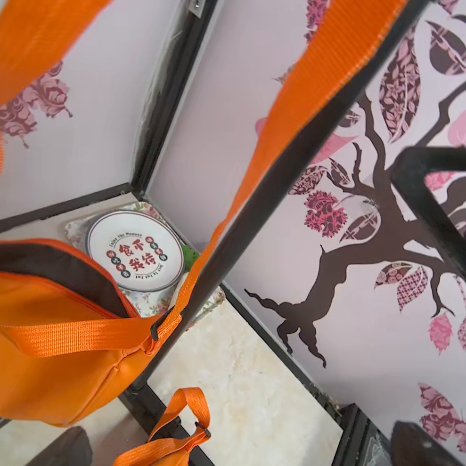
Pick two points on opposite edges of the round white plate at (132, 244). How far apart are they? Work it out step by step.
Physical span ≈ 20.0 cm
Edges: (103, 216), (172, 284)
Span in the image = √((172 - 103)² + (284 - 216)²) = 97 px
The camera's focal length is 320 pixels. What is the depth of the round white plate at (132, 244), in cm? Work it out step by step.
Depth = focal length × physical span / span in the image = 320 × 20.0 / 97 = 66.0 cm
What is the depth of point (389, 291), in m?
0.603
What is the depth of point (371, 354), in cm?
67.6
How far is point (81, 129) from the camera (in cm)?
61.0
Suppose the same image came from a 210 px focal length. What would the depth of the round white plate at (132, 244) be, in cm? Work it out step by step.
Depth = focal length × physical span / span in the image = 210 × 20.0 / 97 = 43.3 cm
